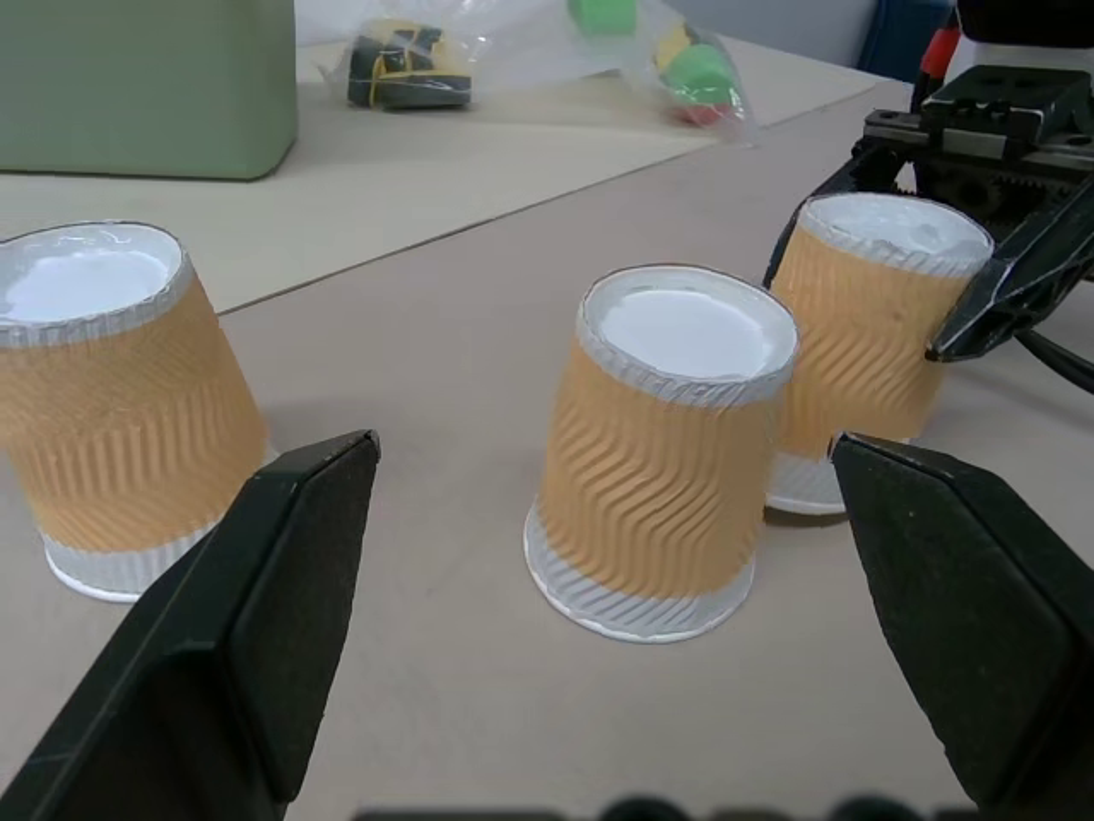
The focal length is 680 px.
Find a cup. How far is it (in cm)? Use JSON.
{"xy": [643, 522], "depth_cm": 16.8}
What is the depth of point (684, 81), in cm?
51.8
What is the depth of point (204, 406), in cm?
18.2
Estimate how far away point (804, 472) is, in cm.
22.2
